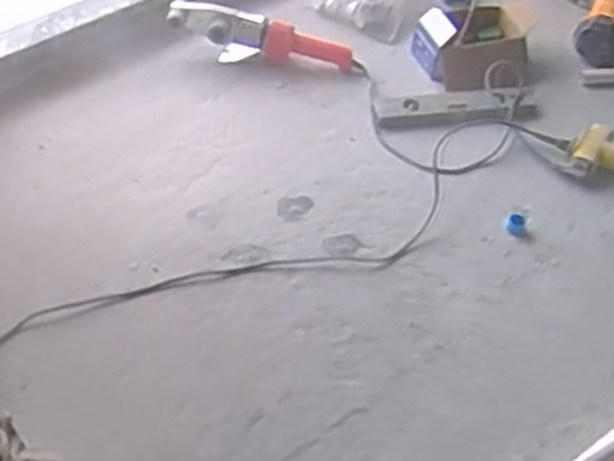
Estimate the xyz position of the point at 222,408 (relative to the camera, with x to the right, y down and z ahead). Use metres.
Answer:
(-0.113, 0.237, 1.103)

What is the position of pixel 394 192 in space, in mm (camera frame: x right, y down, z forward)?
(142, -61, 1377)

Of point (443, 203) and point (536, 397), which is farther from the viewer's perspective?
point (443, 203)

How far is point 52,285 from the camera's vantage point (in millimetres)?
1214

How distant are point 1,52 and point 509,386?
985mm

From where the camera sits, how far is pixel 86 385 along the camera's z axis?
1111 mm

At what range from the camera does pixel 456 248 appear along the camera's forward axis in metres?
1.316

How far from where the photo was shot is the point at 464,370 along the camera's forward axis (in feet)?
3.876

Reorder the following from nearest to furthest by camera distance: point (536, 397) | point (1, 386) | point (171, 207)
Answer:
point (1, 386)
point (536, 397)
point (171, 207)

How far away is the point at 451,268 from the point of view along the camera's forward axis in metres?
1.292

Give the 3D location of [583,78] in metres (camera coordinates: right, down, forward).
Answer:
(0.530, -0.293, 1.646)

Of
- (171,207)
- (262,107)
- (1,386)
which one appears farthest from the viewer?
(262,107)

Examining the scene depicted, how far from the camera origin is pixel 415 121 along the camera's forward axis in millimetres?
1486

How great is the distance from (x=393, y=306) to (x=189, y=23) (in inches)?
26.59

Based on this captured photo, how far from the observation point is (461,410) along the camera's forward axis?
1.141 m

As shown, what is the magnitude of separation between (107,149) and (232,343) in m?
0.456

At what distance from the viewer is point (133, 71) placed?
148.9 centimetres

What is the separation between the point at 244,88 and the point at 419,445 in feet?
2.429

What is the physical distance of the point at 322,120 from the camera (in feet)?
4.921

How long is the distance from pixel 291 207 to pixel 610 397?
1.780 feet

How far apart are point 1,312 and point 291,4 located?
0.875 m

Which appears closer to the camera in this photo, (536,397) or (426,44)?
(536,397)
